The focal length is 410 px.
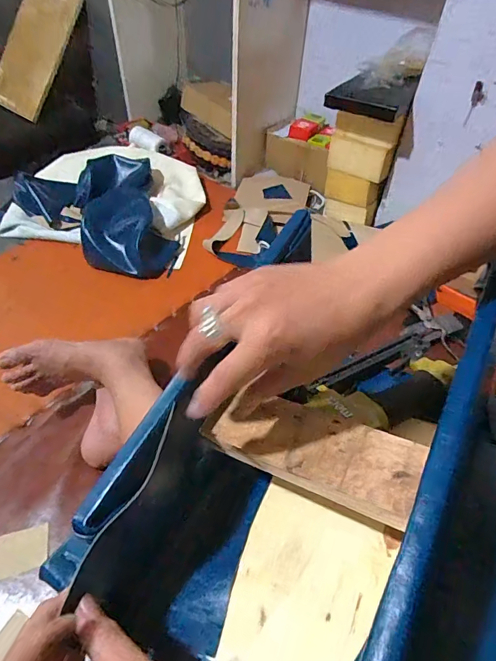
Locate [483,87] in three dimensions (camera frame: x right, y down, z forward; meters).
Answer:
(0.448, -0.466, 0.789)

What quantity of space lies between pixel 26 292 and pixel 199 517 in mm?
756

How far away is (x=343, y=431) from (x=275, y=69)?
1.119m

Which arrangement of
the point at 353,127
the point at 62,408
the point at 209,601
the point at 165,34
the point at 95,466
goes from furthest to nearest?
1. the point at 165,34
2. the point at 353,127
3. the point at 62,408
4. the point at 95,466
5. the point at 209,601

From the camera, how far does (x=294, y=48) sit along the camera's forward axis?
3.573 feet

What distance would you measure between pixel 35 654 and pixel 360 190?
3.359ft

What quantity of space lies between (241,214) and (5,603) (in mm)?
947

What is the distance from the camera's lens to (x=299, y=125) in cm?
114.5

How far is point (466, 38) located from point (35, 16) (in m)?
1.201

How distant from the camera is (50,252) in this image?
3.224ft

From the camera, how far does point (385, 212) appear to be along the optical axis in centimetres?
104.0

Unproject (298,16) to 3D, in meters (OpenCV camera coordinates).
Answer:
(0.126, -0.790, 1.026)

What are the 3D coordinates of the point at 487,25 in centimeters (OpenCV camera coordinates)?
(42.6, -54.3, 73.4)

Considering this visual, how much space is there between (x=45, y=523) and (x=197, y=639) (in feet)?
1.266

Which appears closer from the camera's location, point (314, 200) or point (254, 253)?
point (254, 253)

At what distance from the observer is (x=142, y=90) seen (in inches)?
58.77

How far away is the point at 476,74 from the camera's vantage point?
784 millimetres

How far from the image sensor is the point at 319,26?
1.047 metres

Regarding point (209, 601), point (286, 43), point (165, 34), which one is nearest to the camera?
point (209, 601)

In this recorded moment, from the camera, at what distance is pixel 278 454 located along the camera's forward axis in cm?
34.1

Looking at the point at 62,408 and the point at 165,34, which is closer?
the point at 62,408

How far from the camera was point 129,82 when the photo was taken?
146.3 centimetres

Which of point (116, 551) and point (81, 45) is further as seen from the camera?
point (81, 45)
